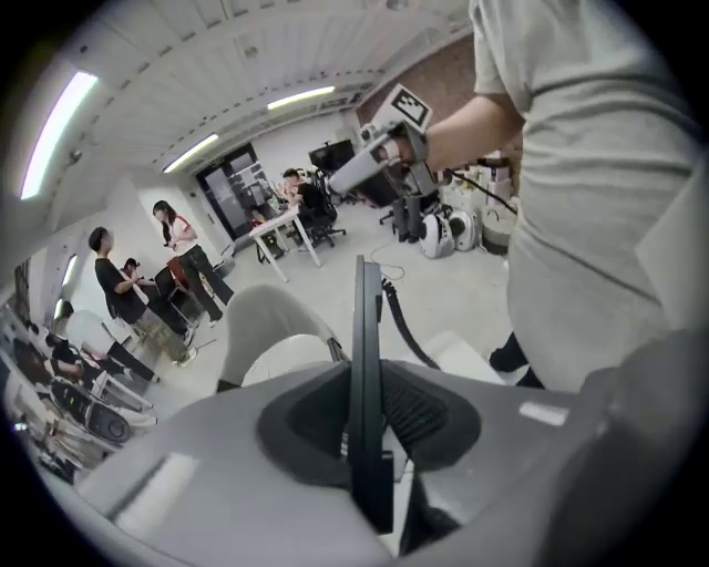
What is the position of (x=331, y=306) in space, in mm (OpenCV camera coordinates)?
(-237, 227, 1528)

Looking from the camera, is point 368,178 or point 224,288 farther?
point 224,288

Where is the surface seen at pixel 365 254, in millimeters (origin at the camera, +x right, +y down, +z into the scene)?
(98, -351, 2087)

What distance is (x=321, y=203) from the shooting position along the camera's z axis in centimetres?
224.0

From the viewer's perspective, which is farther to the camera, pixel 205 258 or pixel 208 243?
pixel 208 243

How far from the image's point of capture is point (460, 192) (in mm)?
1536

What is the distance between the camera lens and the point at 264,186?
8.330 feet

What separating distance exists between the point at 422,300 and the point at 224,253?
5040mm

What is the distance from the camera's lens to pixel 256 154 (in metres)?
3.461

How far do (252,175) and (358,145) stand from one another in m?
3.129

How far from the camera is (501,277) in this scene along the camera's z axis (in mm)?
1201

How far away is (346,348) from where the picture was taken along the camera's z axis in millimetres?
1142

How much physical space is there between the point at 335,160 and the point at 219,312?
14.710 ft

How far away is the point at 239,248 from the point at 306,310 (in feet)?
17.197

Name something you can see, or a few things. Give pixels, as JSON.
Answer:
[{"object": "handset", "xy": [368, 364]}]

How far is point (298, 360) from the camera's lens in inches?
25.11

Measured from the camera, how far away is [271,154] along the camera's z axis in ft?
11.738
